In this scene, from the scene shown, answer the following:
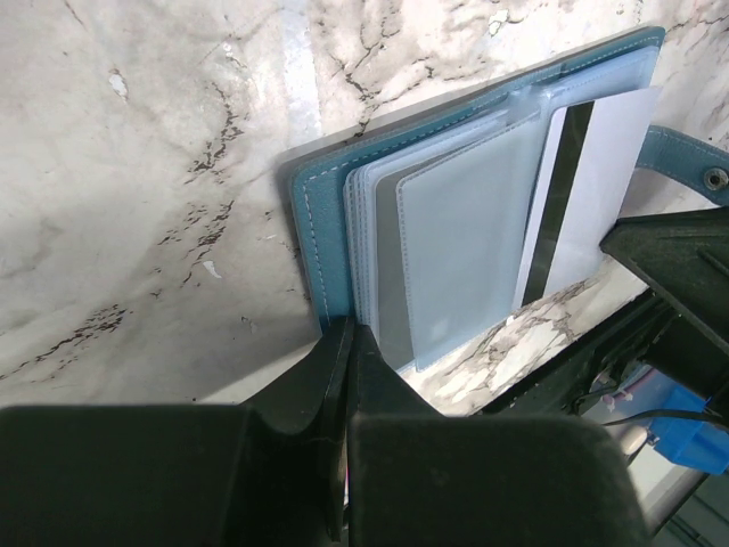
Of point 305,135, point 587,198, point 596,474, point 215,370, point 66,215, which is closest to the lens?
point 596,474

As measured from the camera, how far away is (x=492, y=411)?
0.294m

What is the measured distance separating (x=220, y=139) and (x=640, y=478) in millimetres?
2614

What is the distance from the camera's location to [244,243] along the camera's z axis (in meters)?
0.114

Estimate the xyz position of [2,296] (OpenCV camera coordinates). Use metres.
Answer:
(-0.073, 0.004, 0.088)

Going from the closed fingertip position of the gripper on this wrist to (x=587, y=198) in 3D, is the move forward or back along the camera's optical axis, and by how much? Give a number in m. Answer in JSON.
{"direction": "forward", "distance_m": 0.026}

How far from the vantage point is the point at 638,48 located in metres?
0.158

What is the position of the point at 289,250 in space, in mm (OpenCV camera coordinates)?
(-22, -8, 124)

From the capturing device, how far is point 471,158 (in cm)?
12.7

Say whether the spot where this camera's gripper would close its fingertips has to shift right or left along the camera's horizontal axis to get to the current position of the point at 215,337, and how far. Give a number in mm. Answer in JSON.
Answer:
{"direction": "left", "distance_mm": 36}

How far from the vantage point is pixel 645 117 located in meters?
0.168

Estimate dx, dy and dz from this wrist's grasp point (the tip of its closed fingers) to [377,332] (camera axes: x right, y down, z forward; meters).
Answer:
(0.010, -0.001, 0.000)

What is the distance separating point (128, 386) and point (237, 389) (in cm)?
3.3

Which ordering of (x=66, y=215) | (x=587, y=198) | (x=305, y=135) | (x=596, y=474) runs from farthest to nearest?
(x=587, y=198)
(x=305, y=135)
(x=66, y=215)
(x=596, y=474)

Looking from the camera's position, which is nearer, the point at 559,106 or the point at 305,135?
the point at 305,135

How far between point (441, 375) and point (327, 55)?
0.526 feet

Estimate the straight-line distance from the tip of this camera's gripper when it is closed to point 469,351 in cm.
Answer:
9.6

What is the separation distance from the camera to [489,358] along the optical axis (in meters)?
0.241

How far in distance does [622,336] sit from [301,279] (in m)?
0.323

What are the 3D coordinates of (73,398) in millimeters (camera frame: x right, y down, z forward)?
(-73, 29, 109)

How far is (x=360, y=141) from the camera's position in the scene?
114 mm

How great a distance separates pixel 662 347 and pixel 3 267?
17.76 inches

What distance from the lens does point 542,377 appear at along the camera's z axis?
0.313m

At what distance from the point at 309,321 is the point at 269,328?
14mm

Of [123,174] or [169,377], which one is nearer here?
[123,174]

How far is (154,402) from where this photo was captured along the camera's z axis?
12.4cm

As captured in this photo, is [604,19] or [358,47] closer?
[358,47]
